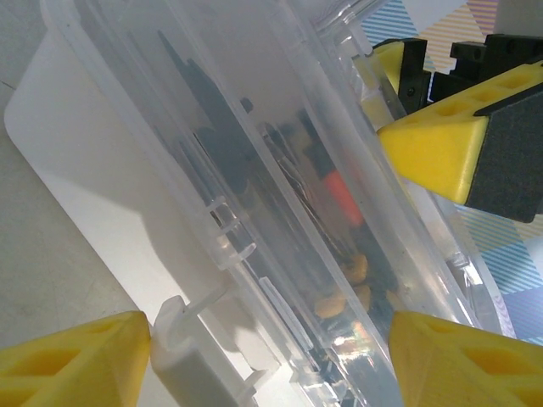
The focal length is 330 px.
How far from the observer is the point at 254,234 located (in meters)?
0.111

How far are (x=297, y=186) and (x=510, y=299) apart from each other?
708mm

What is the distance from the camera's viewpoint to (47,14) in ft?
0.323

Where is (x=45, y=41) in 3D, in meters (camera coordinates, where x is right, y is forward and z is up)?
(-0.077, 0.114, 0.057)

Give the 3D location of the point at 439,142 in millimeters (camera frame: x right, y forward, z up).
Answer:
(63, 121, 23)

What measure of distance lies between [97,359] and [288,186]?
0.220 feet

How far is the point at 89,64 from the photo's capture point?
0.329 feet

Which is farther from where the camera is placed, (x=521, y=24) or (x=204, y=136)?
(x=521, y=24)

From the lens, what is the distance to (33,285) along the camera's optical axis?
0.418 feet

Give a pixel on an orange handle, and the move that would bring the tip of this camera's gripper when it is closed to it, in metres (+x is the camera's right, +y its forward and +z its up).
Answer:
[339,191], offset (0.023, 0.017, 0.040)

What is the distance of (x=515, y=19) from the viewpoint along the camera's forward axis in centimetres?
17.1

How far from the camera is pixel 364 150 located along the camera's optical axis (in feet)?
0.345

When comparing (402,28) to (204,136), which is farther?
(402,28)

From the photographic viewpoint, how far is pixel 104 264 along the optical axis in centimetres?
15.3

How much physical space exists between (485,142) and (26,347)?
143mm

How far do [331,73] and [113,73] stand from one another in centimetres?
6.7

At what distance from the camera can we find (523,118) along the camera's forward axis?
11.0cm

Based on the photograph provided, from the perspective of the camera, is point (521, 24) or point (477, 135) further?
point (521, 24)
